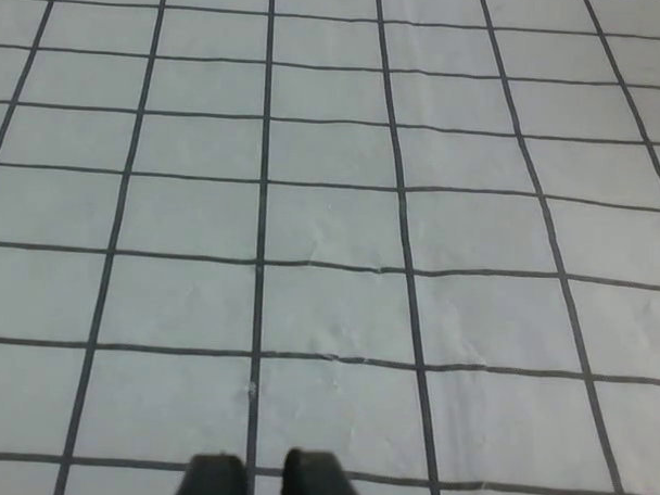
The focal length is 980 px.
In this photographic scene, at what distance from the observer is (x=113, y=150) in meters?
0.347

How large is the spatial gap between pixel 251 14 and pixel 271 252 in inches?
6.04

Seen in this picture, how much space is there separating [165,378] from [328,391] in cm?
4.6

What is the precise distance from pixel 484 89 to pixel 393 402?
172mm

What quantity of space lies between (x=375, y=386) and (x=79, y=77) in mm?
182

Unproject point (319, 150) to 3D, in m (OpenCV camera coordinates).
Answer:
(-0.004, -0.036, 0.361)

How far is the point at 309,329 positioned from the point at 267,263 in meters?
0.031

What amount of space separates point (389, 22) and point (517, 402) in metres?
0.213

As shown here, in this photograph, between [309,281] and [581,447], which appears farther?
[309,281]

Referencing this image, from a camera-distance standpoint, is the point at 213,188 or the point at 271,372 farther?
the point at 213,188

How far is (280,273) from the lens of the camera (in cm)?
31.1

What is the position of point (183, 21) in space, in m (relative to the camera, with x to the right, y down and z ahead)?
(-0.063, -0.097, 0.419)

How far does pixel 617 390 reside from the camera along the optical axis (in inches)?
11.49

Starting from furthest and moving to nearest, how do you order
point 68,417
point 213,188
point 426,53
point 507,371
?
point 426,53 > point 213,188 > point 507,371 > point 68,417

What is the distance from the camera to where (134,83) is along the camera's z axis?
38.0 cm

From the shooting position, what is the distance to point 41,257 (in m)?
0.302

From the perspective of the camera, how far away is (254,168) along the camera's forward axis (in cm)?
34.9

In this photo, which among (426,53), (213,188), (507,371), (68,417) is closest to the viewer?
(68,417)

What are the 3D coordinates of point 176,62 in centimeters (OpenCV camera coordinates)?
(-6.2, -7.5, 39.5)

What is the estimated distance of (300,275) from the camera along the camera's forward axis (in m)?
0.311

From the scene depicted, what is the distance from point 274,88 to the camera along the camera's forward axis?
38.8 centimetres

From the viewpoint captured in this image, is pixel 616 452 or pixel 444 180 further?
pixel 444 180

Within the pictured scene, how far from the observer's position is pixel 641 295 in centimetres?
32.4
